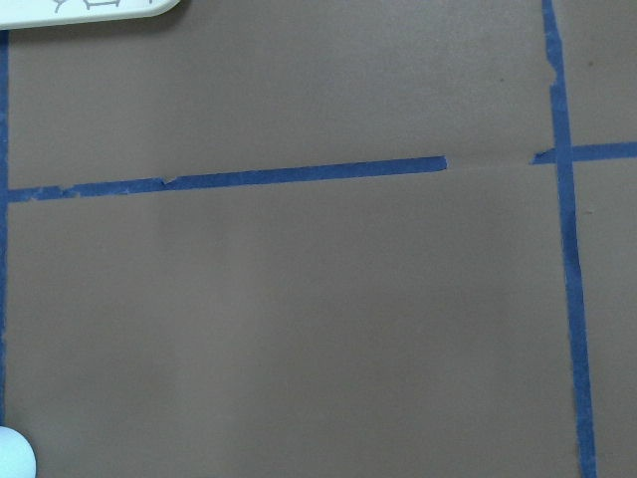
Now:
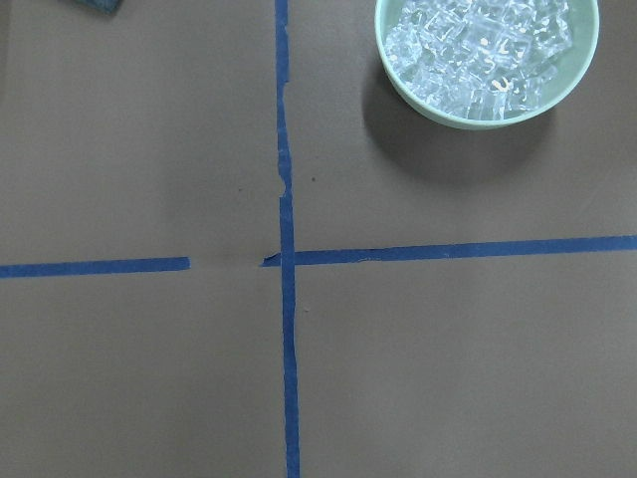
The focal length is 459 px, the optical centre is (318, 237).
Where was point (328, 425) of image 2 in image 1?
[623, 342]
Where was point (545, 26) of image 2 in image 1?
out of view
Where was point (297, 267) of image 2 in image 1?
[575, 164]
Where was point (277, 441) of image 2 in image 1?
[561, 360]
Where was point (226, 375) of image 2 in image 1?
[496, 287]
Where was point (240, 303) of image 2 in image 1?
[508, 206]
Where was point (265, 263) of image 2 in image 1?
[536, 160]
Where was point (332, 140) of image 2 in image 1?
[611, 19]
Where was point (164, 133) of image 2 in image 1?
[409, 22]
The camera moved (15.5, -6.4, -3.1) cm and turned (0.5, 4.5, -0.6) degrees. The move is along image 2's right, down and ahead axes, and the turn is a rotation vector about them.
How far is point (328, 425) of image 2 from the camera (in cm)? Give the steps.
Same point in image 1: (623, 342)
Lens distortion: small
With the camera's turn undone = (623, 342) rotated by (-0.5, -4.5, 0.6) degrees = (573, 344)
Parallax in x = 573 - 328 = 245 px
Pixels from centre = 573 - 318 = 255 px
Depth = (focal length * move right - pixels from centre * move ahead) / parallax = (459 * 15.5 - 255 * (-3.1)) / 245 = (7114.5 - (-790.5)) / 245 = 7905 / 245 = 32.3 cm
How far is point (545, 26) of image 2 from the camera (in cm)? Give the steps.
Same point in image 1: out of view, so can't triangulate
Estimated depth ~ 29.7 cm
